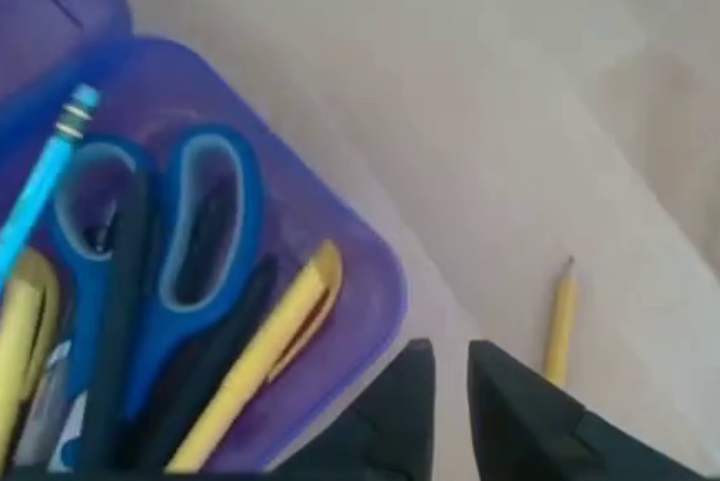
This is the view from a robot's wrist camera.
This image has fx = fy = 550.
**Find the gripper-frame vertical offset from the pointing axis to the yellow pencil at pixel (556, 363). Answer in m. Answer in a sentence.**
The up/down offset of the yellow pencil at pixel (556, 363) from the tool axis, in the gripper frame, is 0.040 metres down.

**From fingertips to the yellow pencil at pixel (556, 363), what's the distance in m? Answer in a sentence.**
Distance from the claw tips to the yellow pencil at pixel (556, 363) is estimated at 0.102 metres.

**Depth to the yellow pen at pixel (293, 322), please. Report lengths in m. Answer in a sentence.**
The distance between the lens and the yellow pen at pixel (293, 322) is 0.182 metres.

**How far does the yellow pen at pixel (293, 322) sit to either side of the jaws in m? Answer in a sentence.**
The left/right gap between the gripper fingers and the yellow pen at pixel (293, 322) measures 0.047 metres left.

